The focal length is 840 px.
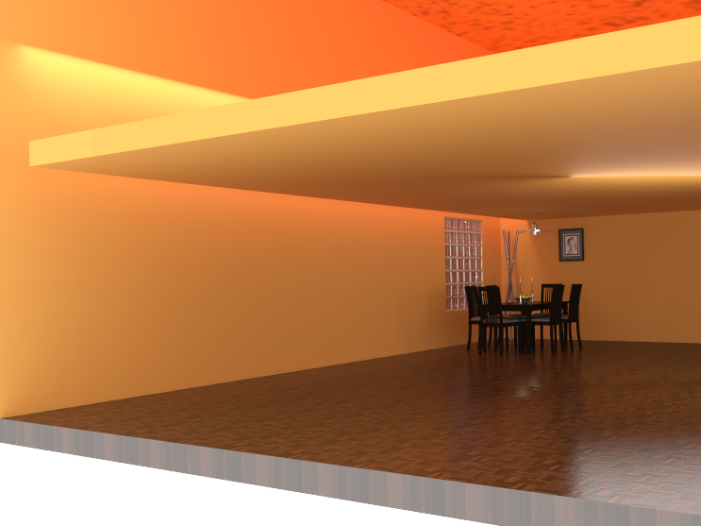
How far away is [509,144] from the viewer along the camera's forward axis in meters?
5.04

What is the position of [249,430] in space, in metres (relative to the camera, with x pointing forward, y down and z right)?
(5.17, 1.03, -0.62)

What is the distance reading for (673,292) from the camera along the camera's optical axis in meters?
10.9

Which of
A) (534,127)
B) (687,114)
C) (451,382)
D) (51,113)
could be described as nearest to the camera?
(687,114)

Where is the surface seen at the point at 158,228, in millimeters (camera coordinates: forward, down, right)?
(7072, -292, -1607)

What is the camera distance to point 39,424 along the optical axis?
5.58 meters

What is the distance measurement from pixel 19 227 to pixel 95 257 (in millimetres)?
679

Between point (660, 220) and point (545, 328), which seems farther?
point (545, 328)

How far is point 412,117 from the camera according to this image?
416 cm

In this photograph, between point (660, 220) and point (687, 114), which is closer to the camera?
point (687, 114)

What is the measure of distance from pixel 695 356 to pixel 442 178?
4161 mm

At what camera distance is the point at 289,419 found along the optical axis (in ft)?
18.1

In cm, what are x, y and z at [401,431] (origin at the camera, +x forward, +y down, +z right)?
(501, 101, 31)

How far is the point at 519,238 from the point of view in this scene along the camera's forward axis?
12177mm

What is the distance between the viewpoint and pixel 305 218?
28.4 ft

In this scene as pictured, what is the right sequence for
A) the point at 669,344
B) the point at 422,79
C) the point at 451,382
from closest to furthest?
the point at 422,79 < the point at 451,382 < the point at 669,344

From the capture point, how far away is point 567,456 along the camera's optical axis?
4190mm

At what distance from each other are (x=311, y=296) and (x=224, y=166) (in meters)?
3.10

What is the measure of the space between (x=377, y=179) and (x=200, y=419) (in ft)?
7.89

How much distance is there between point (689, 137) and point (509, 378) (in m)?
3.17

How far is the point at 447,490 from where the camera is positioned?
148 inches

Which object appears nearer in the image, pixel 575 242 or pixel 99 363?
pixel 99 363

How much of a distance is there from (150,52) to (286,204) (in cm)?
206
